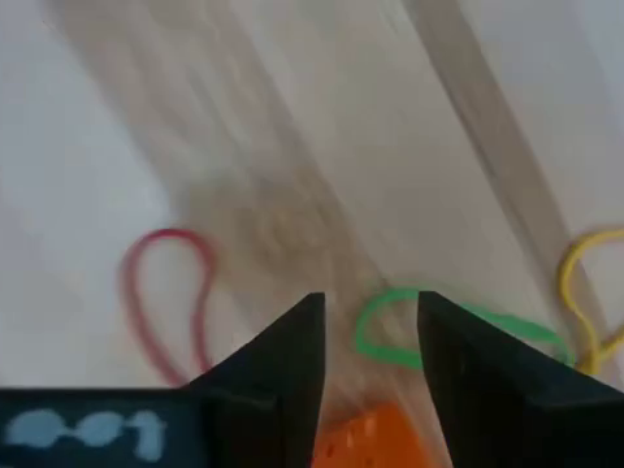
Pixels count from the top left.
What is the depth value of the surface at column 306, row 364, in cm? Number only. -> 7.2
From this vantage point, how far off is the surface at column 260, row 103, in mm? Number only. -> 123
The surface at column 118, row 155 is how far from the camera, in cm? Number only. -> 12.8
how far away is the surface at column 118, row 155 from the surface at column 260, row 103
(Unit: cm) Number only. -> 4.5
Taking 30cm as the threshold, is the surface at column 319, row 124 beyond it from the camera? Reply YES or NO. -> NO
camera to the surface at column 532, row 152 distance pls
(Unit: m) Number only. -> 0.122
